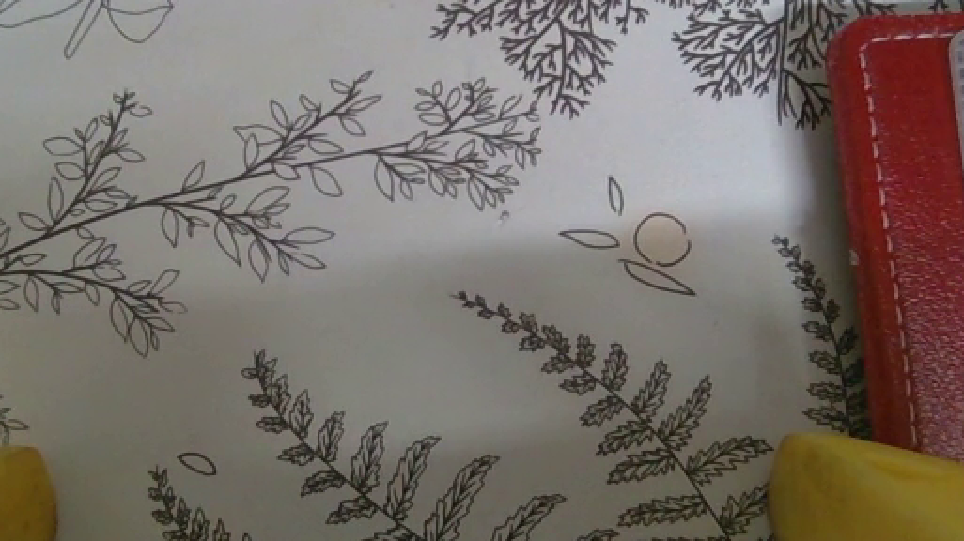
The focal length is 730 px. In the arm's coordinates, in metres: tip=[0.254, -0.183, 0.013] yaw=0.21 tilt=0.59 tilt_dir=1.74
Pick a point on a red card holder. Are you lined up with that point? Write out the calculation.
Red card holder: at (889, 61)
Going straight down, the gripper lands at: (411, 469)
Gap right in the image ≈ 0.061 m
Gap up in the image ≈ 0.050 m
Image right, in the arm's axes = (cos(yaw), sin(yaw)) = (cos(0.21), sin(0.21)) = (0.978, 0.208)
Image up, in the arm's axes = (-sin(yaw), cos(yaw)) = (-0.208, 0.978)
Move = gap right * image right + gap up * image up = 0.061 * (0.978, 0.208) + 0.050 * (-0.208, 0.978) = (0.049, 0.062) m
New position = tip + move = (0.254, -0.183) + (0.049, 0.062) = (0.303, -0.121) m
Length of the move = sqrt(0.049^2 + 0.062^2) = 0.079 m
Lined up (within 0.02 m)? 0.079 >= 0.02, so no
